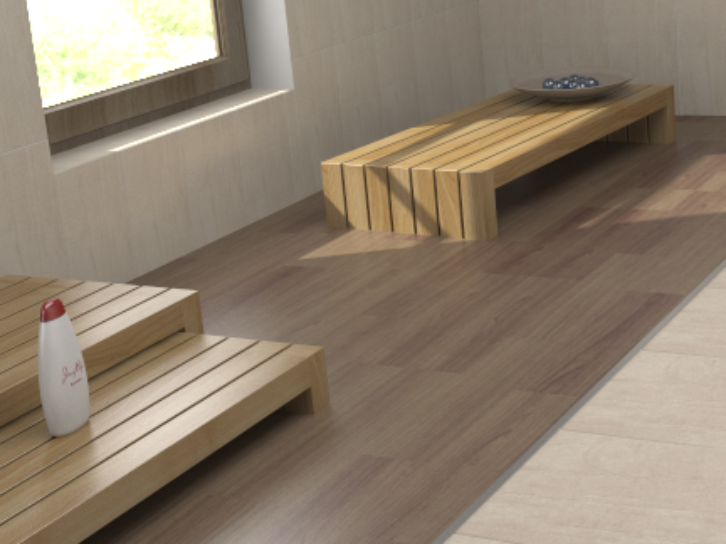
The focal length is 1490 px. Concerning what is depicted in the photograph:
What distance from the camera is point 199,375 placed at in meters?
3.31

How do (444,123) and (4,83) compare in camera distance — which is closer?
(4,83)

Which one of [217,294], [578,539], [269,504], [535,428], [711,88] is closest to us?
[578,539]

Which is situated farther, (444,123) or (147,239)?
(444,123)

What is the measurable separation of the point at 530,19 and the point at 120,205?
8.31ft

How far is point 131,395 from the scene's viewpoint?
127 inches

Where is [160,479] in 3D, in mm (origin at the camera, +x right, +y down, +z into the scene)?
(-392, 402, 2920)

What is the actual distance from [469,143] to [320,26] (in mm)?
800

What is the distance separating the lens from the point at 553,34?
20.9 ft

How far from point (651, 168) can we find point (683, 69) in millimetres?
958

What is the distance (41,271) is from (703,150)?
2.57 meters

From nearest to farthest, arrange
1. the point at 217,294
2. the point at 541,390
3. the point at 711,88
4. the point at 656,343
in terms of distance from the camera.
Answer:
the point at 541,390
the point at 656,343
the point at 217,294
the point at 711,88

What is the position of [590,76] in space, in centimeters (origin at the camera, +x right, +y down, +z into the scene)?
(89, -76, 577)

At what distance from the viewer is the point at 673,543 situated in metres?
2.64

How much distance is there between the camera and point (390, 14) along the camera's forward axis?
5849 millimetres

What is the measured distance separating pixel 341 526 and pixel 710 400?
915 mm

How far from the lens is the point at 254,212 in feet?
16.8

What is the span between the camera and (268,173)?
17.0 ft

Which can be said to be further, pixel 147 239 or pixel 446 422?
pixel 147 239

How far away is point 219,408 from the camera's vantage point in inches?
122

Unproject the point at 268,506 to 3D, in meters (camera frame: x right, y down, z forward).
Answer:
(-0.19, 0.46, 2.95)

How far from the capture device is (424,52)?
610 centimetres

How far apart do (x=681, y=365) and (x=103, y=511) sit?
1.41 m
